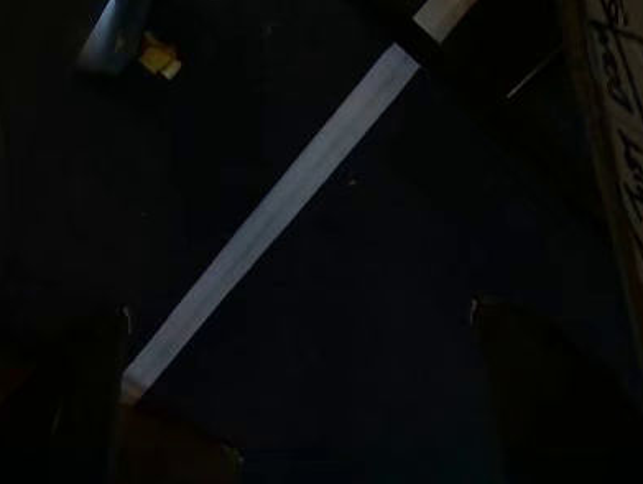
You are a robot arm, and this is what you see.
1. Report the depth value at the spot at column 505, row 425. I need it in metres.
approx. 0.094 metres
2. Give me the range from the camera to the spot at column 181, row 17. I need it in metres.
approx. 0.450 metres
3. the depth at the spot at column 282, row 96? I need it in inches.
approx. 19.0 inches
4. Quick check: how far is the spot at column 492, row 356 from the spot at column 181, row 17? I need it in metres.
approx. 0.408 metres
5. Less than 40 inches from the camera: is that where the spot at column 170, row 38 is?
yes
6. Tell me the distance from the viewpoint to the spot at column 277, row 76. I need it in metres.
approx. 0.477 metres
